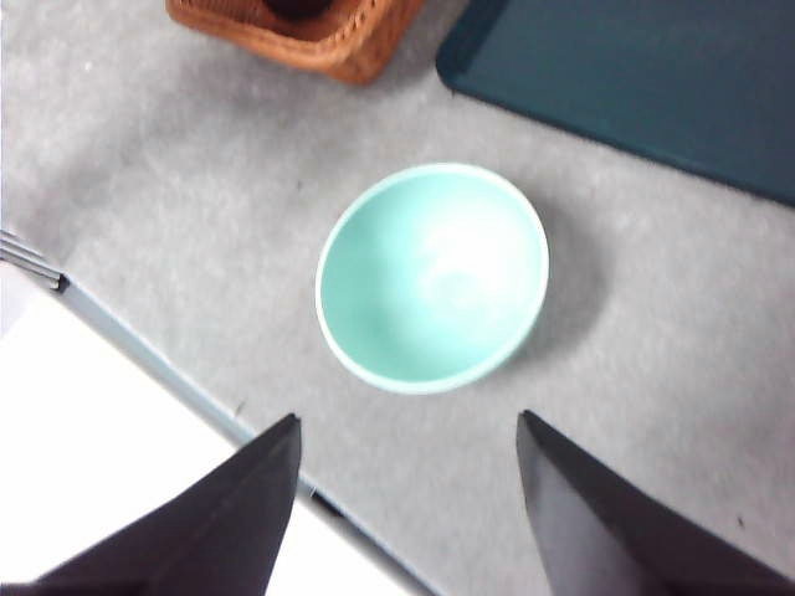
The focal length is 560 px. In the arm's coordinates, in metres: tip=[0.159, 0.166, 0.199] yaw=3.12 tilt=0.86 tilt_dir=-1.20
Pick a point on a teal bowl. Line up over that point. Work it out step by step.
Teal bowl: at (435, 266)
Going straight down, the gripper lands at: (551, 492)
Offset right in the image ≈ -0.055 m
Offset up in the image ≈ 0.127 m
Image right, in the arm's axes = (cos(yaw), sin(yaw)) = (cos(3.12), sin(3.12)) = (-1.000, 0.022)
Image up, in the arm's axes = (-sin(yaw), cos(yaw)) = (-0.022, -1.000)
Move = offset right · image right + offset up · image up = -0.055 · (-1.000, 0.022) + 0.127 · (-0.022, -1.000) = (0.052, -0.128) m
Goal = tip + move = (0.159, 0.166) + (0.052, -0.128) = (0.211, 0.038) m
Distance to move = √(0.052² + (-0.128)²) = 0.138 m
Lined up before the move (within 0.02 m)? 0.138 ≥ 0.02, so no
